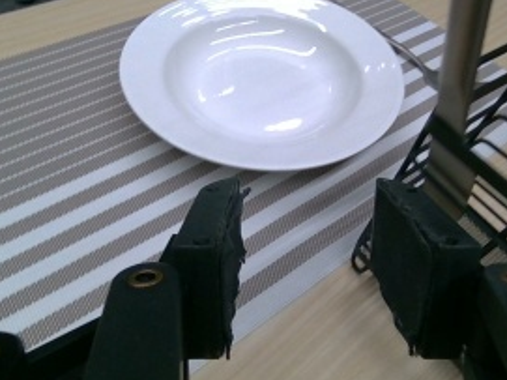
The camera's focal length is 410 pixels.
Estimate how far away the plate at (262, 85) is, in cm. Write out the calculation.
Physical size: about 20.5 cm
Edges: (120, 78), (401, 78)
Apparent size = 401 - 120 = 281 px
Distance = focal length * physical size / apparent size = 410 * 20.5 / 281 = 29.9 cm
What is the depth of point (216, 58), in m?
0.34
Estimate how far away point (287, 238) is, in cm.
25.9
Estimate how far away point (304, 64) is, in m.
0.35
